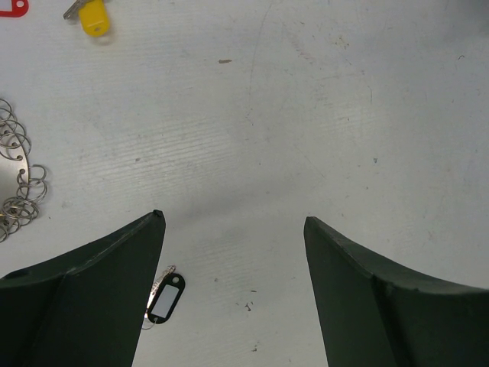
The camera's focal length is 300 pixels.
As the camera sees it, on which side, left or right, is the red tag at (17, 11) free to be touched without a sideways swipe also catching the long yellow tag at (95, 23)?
left
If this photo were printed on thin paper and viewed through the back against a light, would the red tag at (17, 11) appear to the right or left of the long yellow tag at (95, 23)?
right
